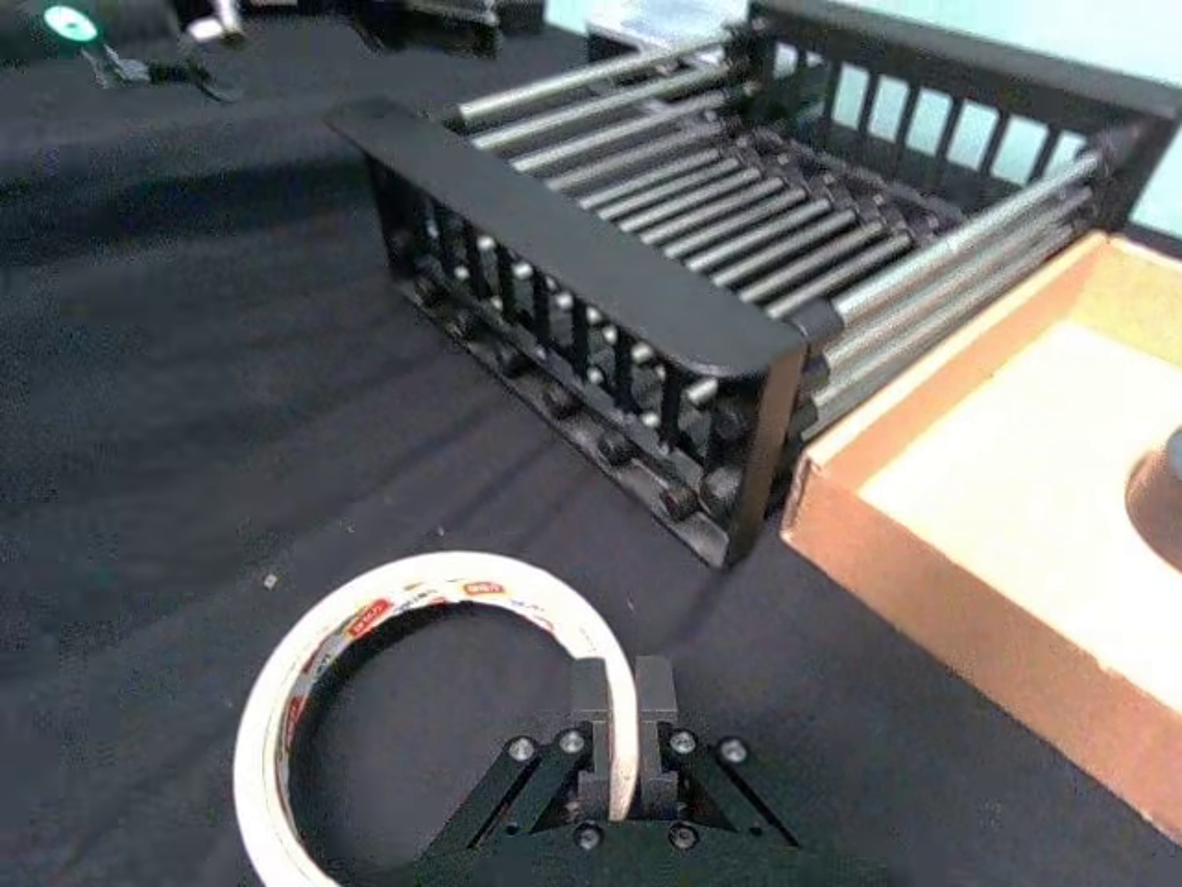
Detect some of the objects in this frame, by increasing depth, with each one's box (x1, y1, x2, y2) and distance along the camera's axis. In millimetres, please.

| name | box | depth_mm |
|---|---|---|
| cardboard box | [783, 235, 1182, 841] | 249 |
| black dish rack | [331, 0, 1182, 565] | 338 |

